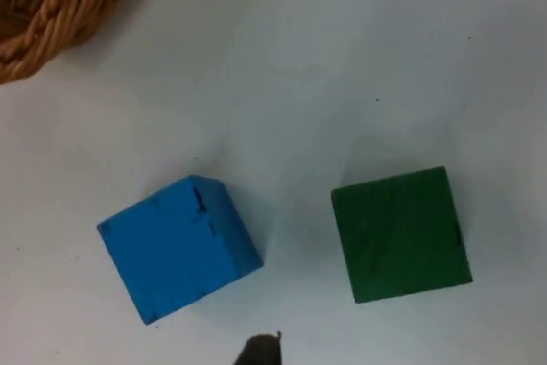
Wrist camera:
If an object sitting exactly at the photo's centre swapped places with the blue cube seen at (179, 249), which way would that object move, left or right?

Left

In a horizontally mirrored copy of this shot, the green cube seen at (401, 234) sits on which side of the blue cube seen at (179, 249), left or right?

Left

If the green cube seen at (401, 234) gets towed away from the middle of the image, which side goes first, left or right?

Right

